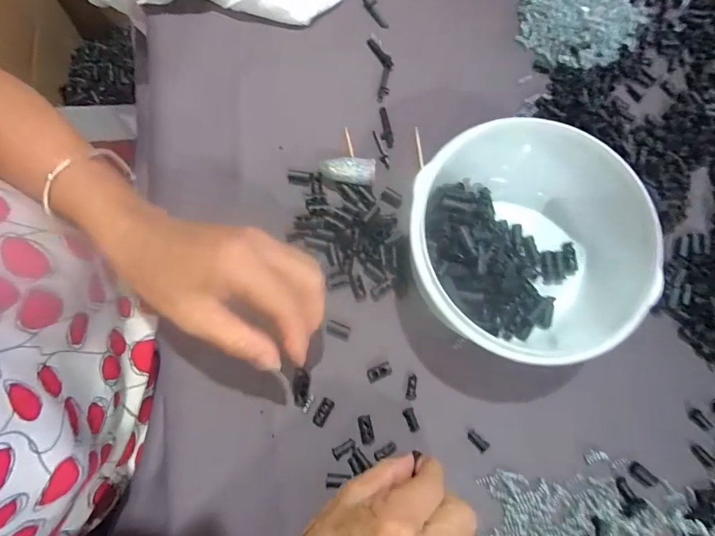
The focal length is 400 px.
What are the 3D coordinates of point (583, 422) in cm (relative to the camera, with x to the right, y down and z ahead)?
(17.3, 11.9, 31.0)

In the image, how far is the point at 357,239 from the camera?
32.0 cm

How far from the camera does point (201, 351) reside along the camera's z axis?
1.006ft

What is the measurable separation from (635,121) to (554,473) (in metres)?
0.309

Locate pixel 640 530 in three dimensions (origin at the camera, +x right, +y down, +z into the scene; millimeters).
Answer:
(204, 189, 291)

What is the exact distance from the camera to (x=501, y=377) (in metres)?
0.311

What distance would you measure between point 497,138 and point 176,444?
32.9 cm

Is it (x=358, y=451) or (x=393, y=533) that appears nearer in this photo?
(x=393, y=533)

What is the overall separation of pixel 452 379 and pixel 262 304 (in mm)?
166

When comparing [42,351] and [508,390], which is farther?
[508,390]

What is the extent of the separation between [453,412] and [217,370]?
0.597 feet

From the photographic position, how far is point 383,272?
320 mm

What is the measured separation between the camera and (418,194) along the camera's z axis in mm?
265

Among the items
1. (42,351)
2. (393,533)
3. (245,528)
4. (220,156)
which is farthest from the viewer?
(220,156)

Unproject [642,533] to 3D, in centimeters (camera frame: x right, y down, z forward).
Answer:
(20.5, 19.1, 29.1)

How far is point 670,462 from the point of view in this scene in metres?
0.305

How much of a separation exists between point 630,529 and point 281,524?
9.81 inches

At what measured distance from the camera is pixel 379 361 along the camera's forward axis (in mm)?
313

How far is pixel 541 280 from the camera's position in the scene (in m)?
0.330

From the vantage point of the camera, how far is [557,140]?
284 millimetres

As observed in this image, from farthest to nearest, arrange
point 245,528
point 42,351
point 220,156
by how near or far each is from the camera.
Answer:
point 220,156, point 245,528, point 42,351

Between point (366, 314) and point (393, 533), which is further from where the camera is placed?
point (366, 314)

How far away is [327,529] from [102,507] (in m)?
0.213
